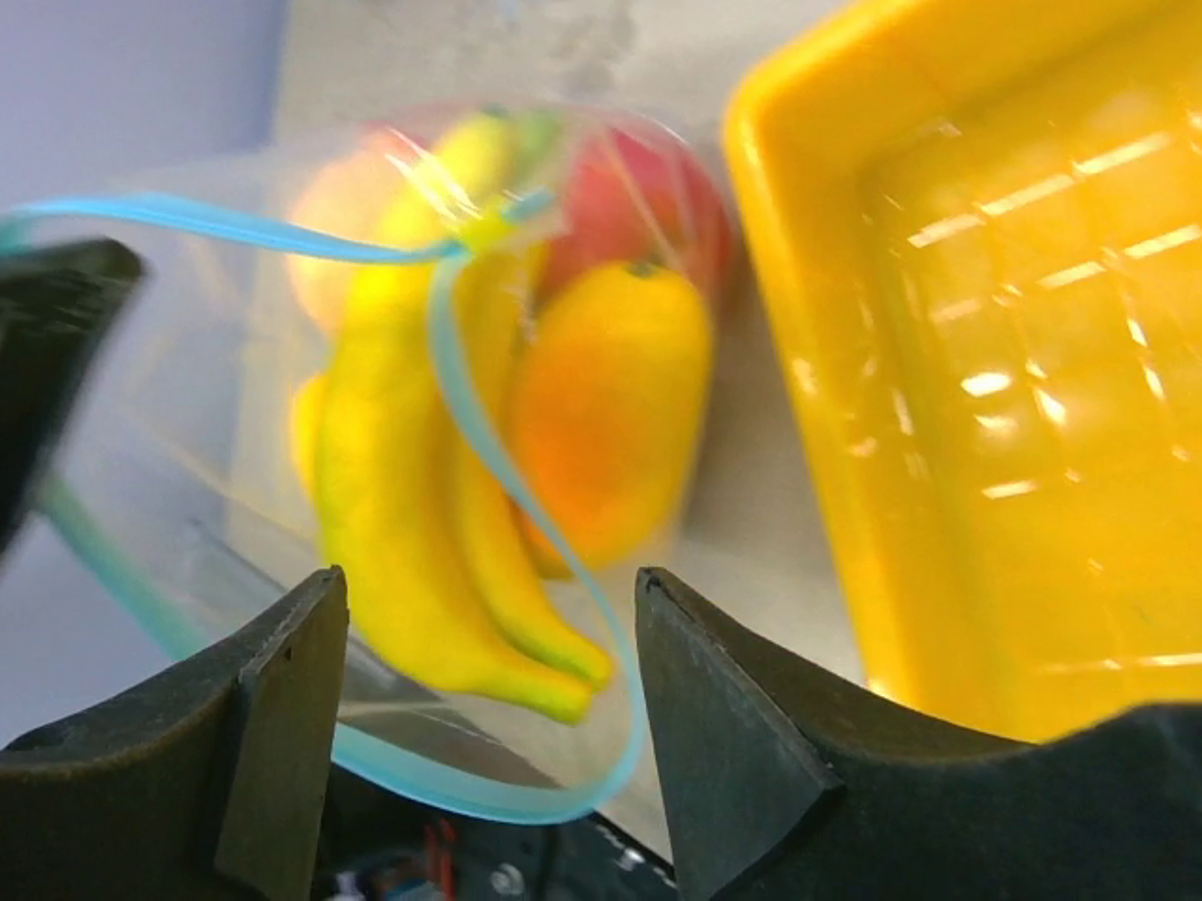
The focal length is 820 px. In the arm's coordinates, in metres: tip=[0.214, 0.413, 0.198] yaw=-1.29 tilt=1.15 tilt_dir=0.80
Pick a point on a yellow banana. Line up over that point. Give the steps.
Yellow banana: pixel (417, 609)
Where the gripper would land: (891, 579)
Error right in the image ~ -0.066 m
Error up in the image ~ -0.006 m
Image right, in the arm's axes = (cos(yaw), sin(yaw)) = (cos(-1.29), sin(-1.29)) = (0.277, -0.961)
Image up, in the arm's axes = (-sin(yaw), cos(yaw)) = (0.961, 0.277)
Move = error right * image right + error up * image up = -0.066 * (0.277, -0.961) + (-0.006) * (0.961, 0.277) = (-0.024, 0.062) m
Goal = tip + move = (0.214, 0.413) + (-0.024, 0.062) = (0.190, 0.475) m
Distance to move = sqrt((-0.024)**2 + 0.062**2) = 0.066 m
Lined up before the move (within 0.02 m)? 0.066 >= 0.02, so no
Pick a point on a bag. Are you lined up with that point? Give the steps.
Bag: pixel (395, 395)
Where the gripper would land: (891, 579)
Error right in the image ~ -0.057 m
Error up in the image ~ 0.049 m
Image right, in the arm's axes = (cos(yaw), sin(yaw)) = (cos(-1.29), sin(-1.29)) = (0.277, -0.961)
Image up, in the arm's axes = (-sin(yaw), cos(yaw)) = (0.961, 0.277)
Move = error right * image right + error up * image up = -0.057 * (0.277, -0.961) + 0.049 * (0.961, 0.277) = (0.031, 0.068) m
Goal = tip + move = (0.214, 0.413) + (0.031, 0.068) = (0.245, 0.481) m
Distance to move = sqrt(0.031**2 + 0.068**2) = 0.075 m
Lined up (within 0.02 m)? 0.075 >= 0.02, so no
